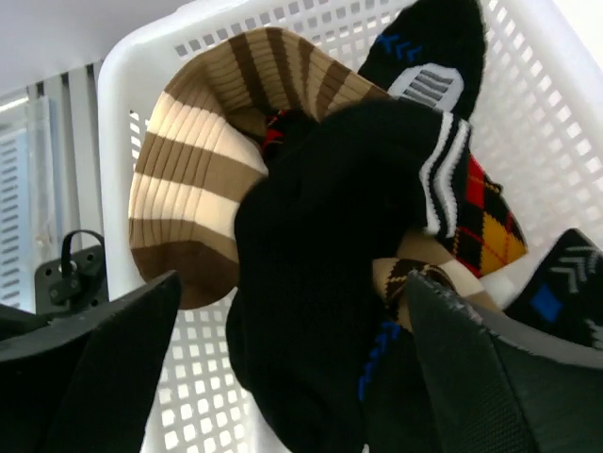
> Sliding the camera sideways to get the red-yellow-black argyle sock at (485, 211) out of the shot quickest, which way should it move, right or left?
left
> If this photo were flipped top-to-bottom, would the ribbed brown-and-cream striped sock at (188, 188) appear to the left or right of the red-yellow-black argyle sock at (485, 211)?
left
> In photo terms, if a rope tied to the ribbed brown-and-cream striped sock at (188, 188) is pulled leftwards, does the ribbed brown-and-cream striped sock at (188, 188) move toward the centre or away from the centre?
away from the centre
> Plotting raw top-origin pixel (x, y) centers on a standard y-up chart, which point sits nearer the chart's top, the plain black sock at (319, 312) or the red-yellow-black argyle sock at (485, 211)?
the plain black sock
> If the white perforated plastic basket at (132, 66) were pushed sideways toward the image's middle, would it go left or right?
right
